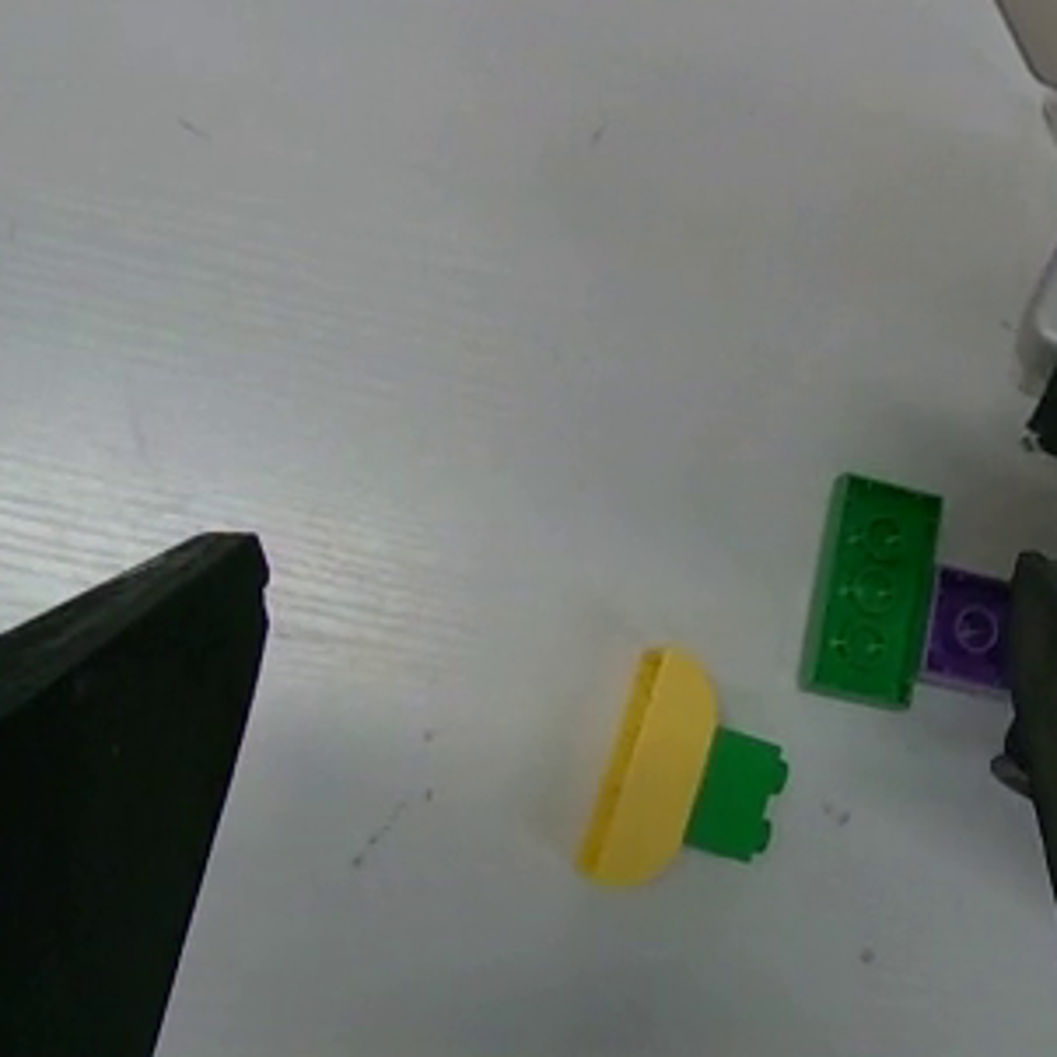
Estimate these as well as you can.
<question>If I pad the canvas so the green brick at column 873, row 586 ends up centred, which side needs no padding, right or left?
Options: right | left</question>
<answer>left</answer>
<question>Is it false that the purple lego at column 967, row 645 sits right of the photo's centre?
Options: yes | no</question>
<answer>no</answer>
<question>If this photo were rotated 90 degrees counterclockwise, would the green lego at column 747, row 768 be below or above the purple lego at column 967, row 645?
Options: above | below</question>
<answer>below</answer>
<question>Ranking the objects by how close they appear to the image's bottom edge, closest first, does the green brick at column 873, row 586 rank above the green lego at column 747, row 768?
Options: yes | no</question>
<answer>no</answer>
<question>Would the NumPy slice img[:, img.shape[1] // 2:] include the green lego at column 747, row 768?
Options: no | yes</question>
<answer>yes</answer>
